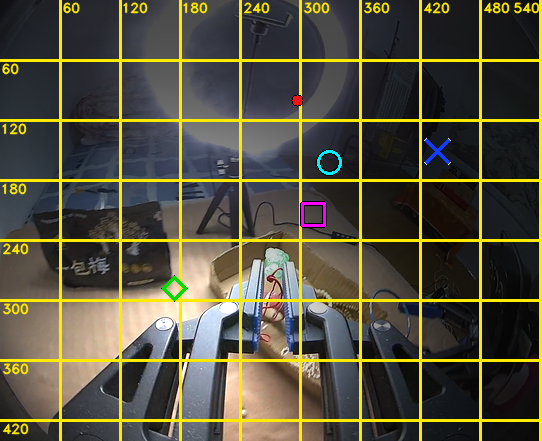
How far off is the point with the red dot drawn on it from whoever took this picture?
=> 25.6cm
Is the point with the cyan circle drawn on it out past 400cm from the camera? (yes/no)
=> no
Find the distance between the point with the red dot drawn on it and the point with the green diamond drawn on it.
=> 34.1cm
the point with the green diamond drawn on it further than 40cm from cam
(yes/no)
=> no
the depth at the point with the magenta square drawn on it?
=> 57.5cm
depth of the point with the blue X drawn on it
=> 230.1cm
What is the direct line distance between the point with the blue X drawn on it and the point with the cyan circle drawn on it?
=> 196.7cm
